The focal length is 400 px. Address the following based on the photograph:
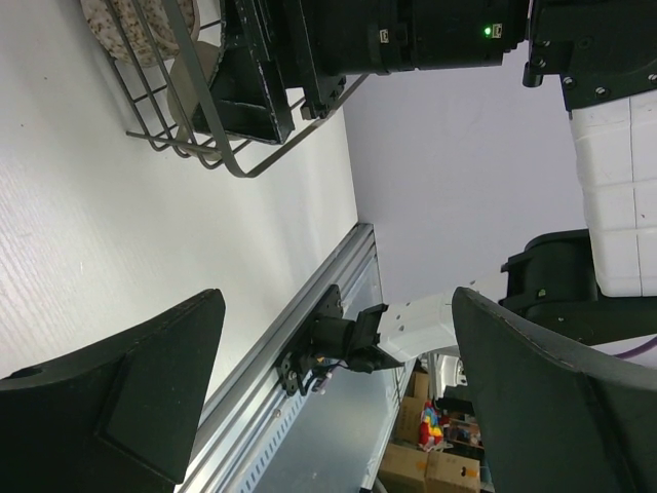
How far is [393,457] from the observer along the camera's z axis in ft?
11.432

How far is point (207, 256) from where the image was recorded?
0.414 m

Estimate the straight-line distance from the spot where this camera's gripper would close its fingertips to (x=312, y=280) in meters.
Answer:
0.495

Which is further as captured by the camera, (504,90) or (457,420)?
(457,420)

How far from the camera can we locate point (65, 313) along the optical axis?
0.285 m

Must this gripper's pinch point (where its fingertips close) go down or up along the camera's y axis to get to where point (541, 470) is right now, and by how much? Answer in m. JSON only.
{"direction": "down", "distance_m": 0.028}

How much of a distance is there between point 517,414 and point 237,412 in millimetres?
439

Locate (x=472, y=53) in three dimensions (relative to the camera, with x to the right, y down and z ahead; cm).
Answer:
(7.4, -10.2, 21.1)

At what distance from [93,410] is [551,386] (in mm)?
87

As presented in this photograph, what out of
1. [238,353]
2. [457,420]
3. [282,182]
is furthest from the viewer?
[457,420]

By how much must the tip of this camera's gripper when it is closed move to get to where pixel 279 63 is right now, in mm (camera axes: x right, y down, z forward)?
(-33, -129, 89)

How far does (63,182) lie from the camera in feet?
0.910

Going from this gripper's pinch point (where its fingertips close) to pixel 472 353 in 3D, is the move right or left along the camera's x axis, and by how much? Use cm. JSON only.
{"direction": "right", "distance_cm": 4.3}

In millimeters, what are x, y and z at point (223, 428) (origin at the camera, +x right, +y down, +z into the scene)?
(-125, 206, 452)

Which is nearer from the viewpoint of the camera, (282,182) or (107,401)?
(107,401)

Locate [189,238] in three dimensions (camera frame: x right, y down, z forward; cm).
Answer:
(-14.0, -0.8, 38.9)

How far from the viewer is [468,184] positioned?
0.729 metres

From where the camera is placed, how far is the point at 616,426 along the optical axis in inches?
2.39

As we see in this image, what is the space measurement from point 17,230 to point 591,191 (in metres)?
0.373

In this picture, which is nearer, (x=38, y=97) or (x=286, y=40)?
(x=286, y=40)

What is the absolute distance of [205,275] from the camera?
1.355 ft

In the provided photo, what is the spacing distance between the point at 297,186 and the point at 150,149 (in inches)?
9.87

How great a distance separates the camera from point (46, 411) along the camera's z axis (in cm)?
6.1

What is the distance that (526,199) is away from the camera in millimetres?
702

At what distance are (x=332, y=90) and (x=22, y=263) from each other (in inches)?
9.10

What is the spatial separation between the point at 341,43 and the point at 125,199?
0.213 m

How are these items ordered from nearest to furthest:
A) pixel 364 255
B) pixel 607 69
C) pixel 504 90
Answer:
pixel 607 69
pixel 504 90
pixel 364 255
